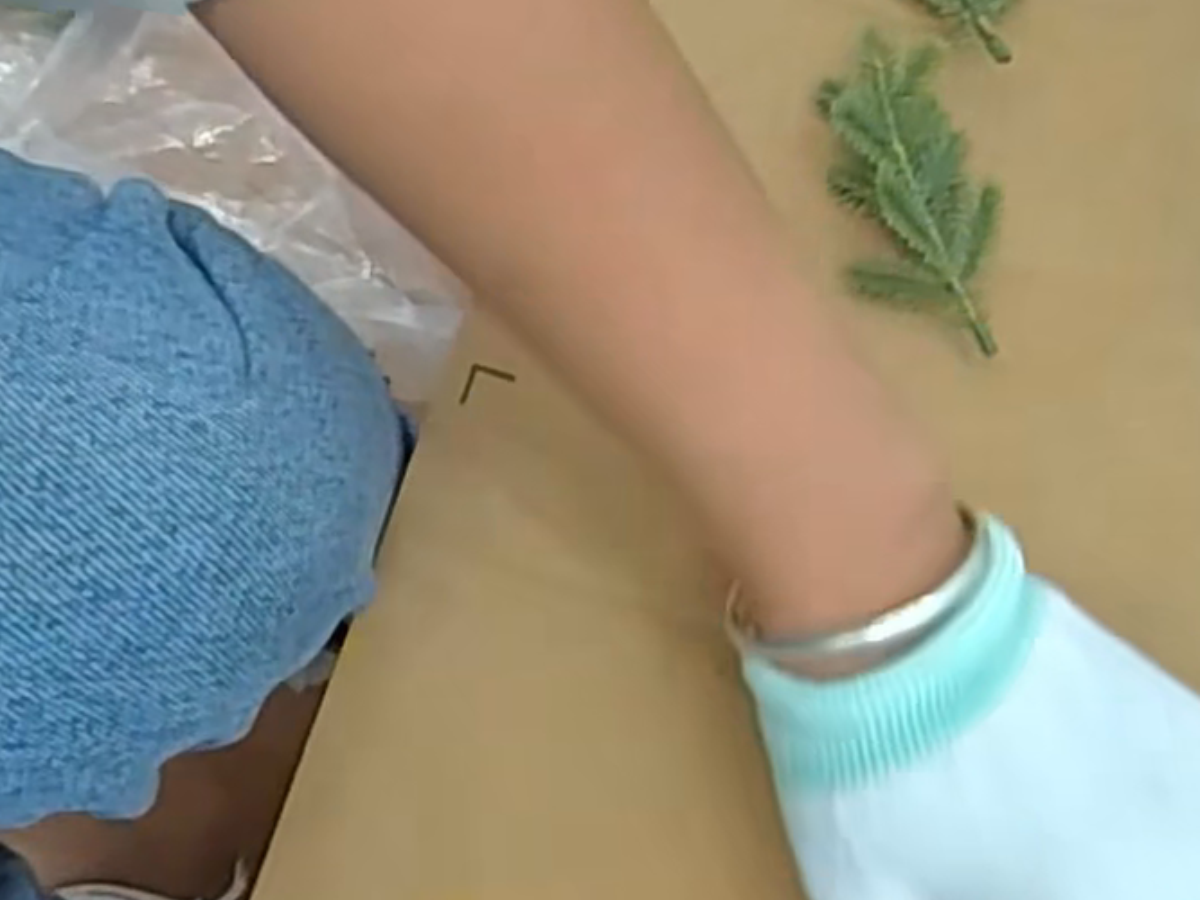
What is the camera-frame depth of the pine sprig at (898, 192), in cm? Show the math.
Edge pixels: (922, 44), (987, 356)
True size parallel to the image plane: about 8.9 cm
Apparent size = sqrt((987 - 922)^2 + (356 - 44)^2) = 319 px
Focal length: about 1230 px
Distance from the camera = focal length * true size / apparent size = 1230 * 8.9 / 319 = 34.3 cm
